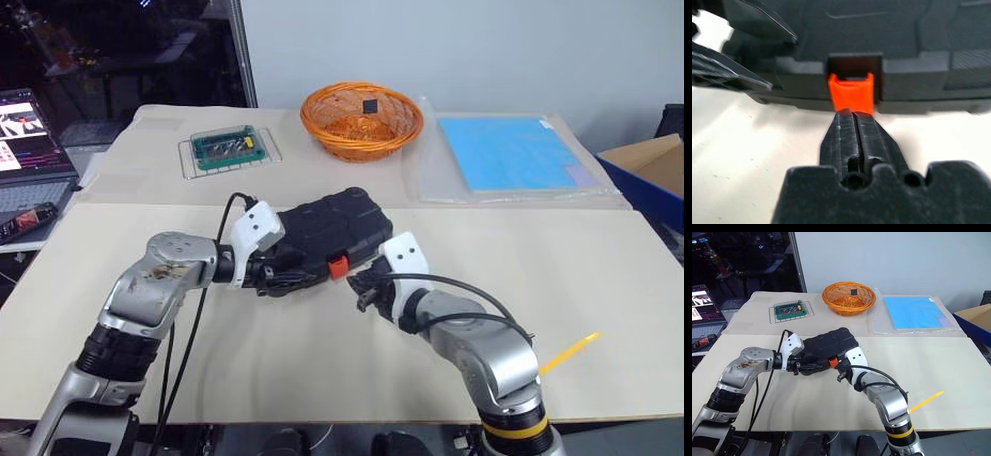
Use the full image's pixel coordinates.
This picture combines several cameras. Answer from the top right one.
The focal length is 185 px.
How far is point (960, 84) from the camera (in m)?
0.120
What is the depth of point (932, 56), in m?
0.110
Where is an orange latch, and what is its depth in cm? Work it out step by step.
Location: (851, 93)
Edge pixels: (830, 95), (873, 93)
Span in the image = √((873 − 830)² + (95 − 93)²) = 43 px
Actual span ≈ 3.1 cm
Distance = focal length × actual span / span in the image = 185 × 3.1 / 43 = 13.3 cm
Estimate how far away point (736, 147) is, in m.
0.169
